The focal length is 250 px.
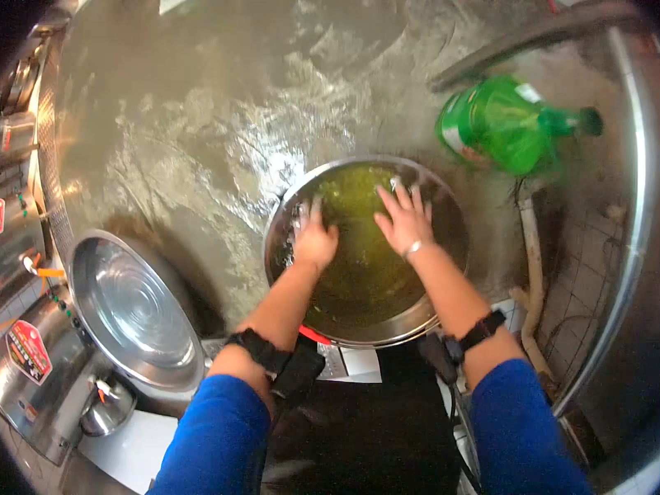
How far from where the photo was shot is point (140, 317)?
31.00 inches

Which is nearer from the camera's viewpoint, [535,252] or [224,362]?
[224,362]

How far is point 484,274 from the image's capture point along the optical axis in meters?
0.83

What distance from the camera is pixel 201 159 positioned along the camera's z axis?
65.1 cm

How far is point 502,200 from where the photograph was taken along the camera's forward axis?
66.8cm

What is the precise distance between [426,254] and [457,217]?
9.4cm

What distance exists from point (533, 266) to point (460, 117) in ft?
1.83

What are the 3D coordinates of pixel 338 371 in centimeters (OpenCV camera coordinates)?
(2.9, 50.2, 93.8)

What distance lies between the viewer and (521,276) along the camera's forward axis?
29.21 inches

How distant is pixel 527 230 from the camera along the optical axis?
2.056 ft

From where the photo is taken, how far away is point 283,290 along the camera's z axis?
321 millimetres

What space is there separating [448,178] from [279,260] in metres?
0.56

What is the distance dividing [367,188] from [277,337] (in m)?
0.35

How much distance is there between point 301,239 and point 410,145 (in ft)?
1.43

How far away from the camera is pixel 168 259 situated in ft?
2.54

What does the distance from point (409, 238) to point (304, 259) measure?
0.16 metres

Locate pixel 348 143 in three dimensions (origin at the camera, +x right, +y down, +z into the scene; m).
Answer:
(0.046, -0.282, 0.640)

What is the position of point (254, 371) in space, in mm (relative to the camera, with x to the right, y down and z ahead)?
(-77, 121, 222)

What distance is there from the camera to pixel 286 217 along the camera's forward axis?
436mm
